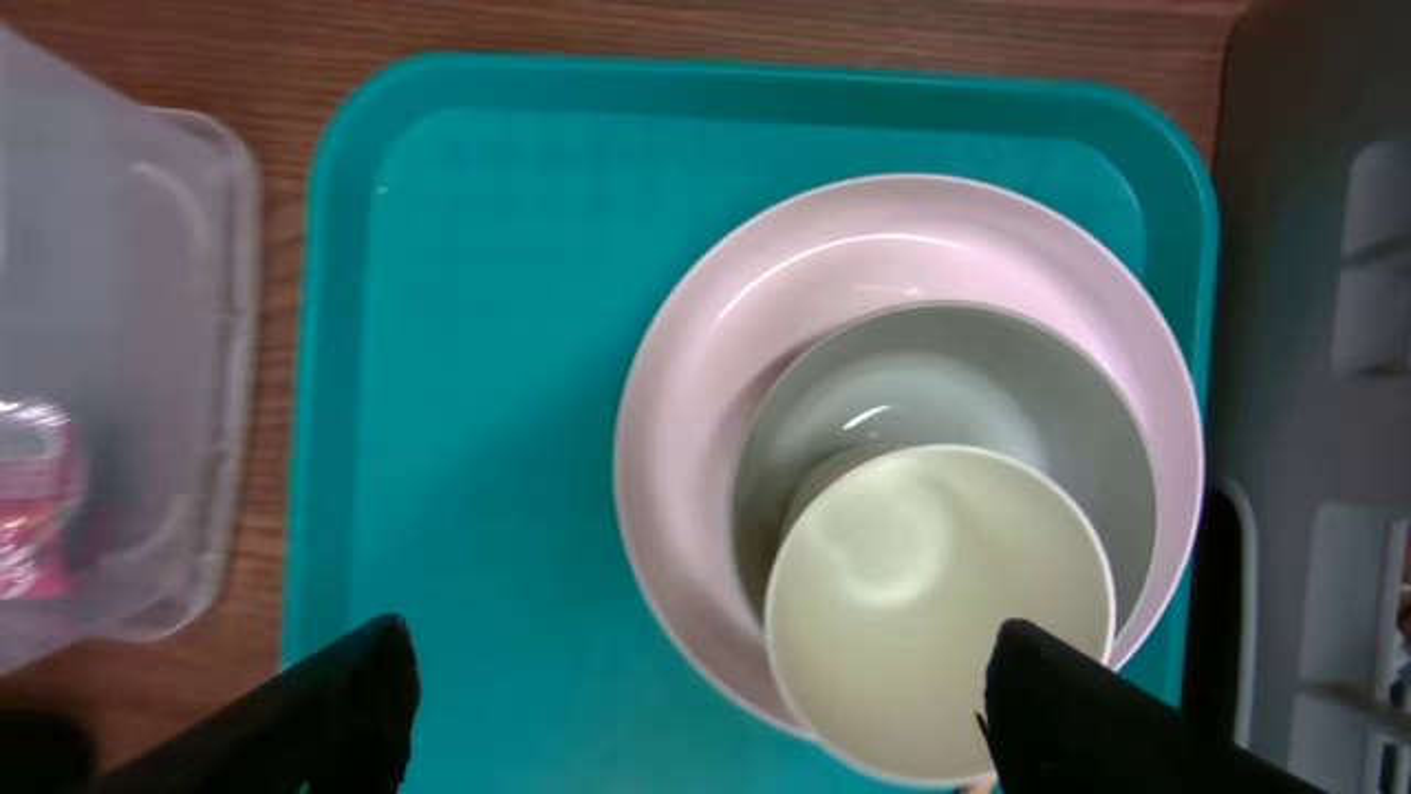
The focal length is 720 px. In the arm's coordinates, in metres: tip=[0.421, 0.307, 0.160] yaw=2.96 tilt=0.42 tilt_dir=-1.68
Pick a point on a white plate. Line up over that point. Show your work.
White plate: at (874, 243)
Where the gripper would land: (716, 492)
Offset right in the image ≈ 0.051 m
Offset up in the image ≈ 0.083 m
Image right, in the arm's axes = (cos(yaw), sin(yaw)) = (cos(2.96), sin(2.96)) = (-0.984, 0.181)
Image up, in the arm's axes = (-sin(yaw), cos(yaw)) = (-0.181, -0.984)
Move = offset right × image right + offset up × image up = 0.051 × (-0.984, 0.181) + 0.083 × (-0.181, -0.984) = (-0.065, -0.072) m
Goal = tip + move = (0.421, 0.307) + (-0.065, -0.072) = (0.356, 0.235) m
Distance to move = √((-0.065)² + (-0.072)²) = 0.097 m
Lined up already (within 0.02 m)? 0.097 ≥ 0.02, so no
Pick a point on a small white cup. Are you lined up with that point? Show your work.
Small white cup: at (942, 543)
Where the gripper would land: (716, 492)
Offset right in the image ≈ 0.076 m
Offset up in the image ≈ -0.017 m
Image right, in the arm's axes = (cos(yaw), sin(yaw)) = (cos(2.96), sin(2.96)) = (-0.984, 0.181)
Image up, in the arm's axes = (-sin(yaw), cos(yaw)) = (-0.181, -0.984)
Move = offset right × image right + offset up × image up = 0.076 × (-0.984, 0.181) + (-0.017) × (-0.181, -0.984) = (-0.072, 0.030) m
Goal = tip + move = (0.421, 0.307) + (-0.072, 0.030) = (0.349, 0.337) m
Distance to move = √((-0.072)² + 0.030²) = 0.078 m
Lined up (within 0.02 m)? 0.078 ≥ 0.02, so no
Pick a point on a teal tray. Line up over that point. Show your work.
Teal tray: at (532, 186)
Where the gripper would land: (716, 492)
Offset right in the image ≈ -0.065 m
Offset up in the image ≈ 0.106 m
Image right, in the arm's axes = (cos(yaw), sin(yaw)) = (cos(2.96), sin(2.96)) = (-0.984, 0.181)
Image up, in the arm's axes = (-sin(yaw), cos(yaw)) = (-0.181, -0.984)
Move = offset right × image right + offset up × image up = -0.065 × (-0.984, 0.181) + 0.106 × (-0.181, -0.984) = (0.045, -0.116) m
Goal = tip + move = (0.421, 0.307) + (0.045, -0.116) = (0.466, 0.191) m
Distance to move = √(0.045² + (-0.116)²) = 0.124 m
Lined up already (within 0.02 m)? 0.124 ≥ 0.02, so no
